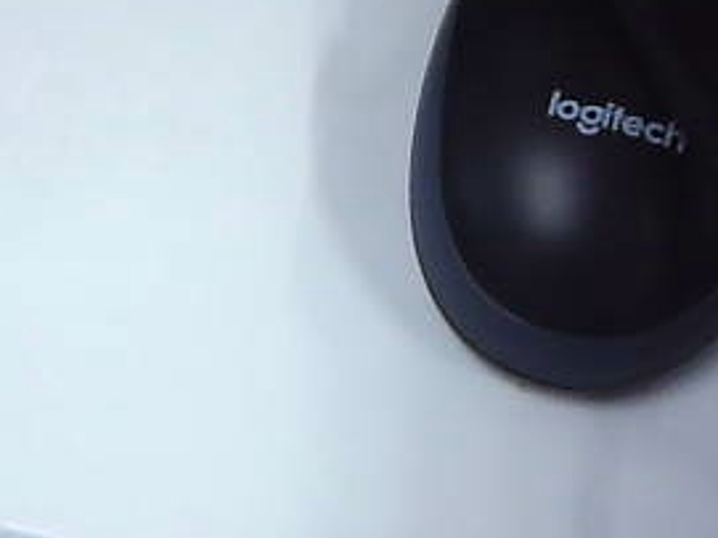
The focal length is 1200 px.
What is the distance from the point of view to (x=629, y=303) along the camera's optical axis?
0.19m

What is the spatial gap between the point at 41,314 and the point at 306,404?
0.158 ft

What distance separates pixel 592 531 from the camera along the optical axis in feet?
0.65

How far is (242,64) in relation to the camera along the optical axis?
24.0cm

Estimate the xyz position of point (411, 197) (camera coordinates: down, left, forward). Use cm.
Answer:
(-1.3, -0.9, 21.8)

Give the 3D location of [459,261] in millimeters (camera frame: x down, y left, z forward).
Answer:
(-1, -16, 195)

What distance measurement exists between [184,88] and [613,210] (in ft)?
0.29

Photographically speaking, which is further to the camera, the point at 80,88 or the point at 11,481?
the point at 80,88

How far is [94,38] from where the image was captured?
0.24 meters

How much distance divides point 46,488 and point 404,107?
0.333 feet

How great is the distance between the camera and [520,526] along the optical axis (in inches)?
7.73

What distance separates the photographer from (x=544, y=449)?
20.3cm

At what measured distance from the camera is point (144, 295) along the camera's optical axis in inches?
8.22

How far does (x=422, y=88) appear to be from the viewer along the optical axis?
218mm

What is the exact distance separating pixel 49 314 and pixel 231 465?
0.04m

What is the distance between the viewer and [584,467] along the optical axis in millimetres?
203

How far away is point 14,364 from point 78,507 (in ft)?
0.09

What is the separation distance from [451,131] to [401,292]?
0.111 ft

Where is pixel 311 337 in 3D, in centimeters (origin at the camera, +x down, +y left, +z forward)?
(1.2, 0.8, 20.9)

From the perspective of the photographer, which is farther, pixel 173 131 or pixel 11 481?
pixel 173 131
